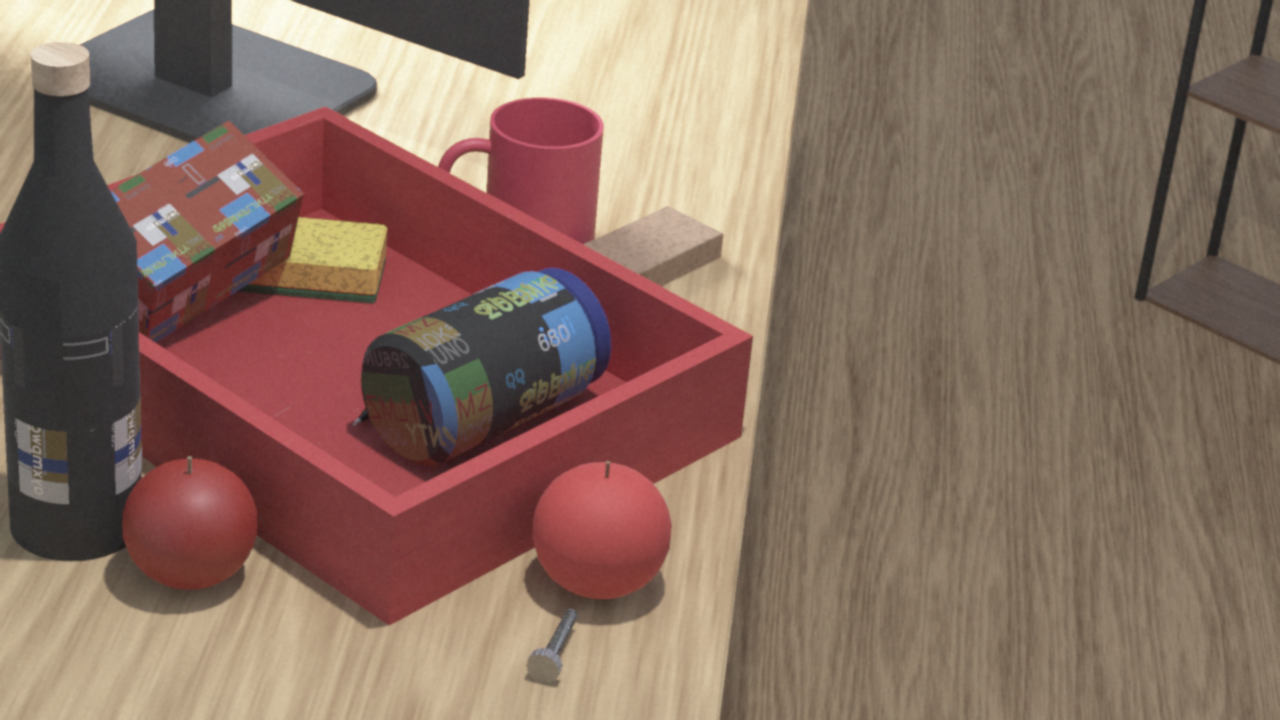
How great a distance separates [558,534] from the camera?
152.0 cm

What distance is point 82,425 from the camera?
4.927 feet

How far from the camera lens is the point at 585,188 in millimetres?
1864

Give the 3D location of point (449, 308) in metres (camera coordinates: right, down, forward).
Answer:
(-0.116, -0.031, 1.655)

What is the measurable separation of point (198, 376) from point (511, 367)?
0.188m

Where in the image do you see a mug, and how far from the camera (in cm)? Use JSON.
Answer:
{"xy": [543, 161], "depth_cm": 183.8}

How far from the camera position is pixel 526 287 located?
66.06 inches

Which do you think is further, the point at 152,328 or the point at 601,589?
the point at 152,328

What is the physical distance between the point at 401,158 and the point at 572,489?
39.6 centimetres

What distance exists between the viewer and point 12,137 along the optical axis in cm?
198.1

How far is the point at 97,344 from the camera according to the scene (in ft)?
4.854

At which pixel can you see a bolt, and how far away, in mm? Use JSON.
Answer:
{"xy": [548, 657], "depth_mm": 1478}

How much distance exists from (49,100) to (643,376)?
0.400 m

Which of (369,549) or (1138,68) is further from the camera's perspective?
(1138,68)

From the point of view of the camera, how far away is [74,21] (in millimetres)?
2157

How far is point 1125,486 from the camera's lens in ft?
9.979

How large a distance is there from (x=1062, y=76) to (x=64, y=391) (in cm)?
267.8

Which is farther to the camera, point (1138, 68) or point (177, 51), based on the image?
point (1138, 68)

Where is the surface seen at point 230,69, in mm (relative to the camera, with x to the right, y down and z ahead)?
(-309, -220, 2048)
